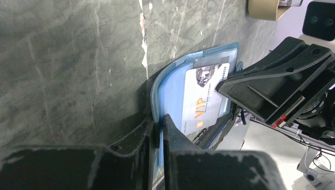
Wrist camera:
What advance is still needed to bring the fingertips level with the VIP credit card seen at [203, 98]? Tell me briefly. 3.6 centimeters from the fingertips.
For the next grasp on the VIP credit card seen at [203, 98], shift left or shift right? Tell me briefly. Easy: right.
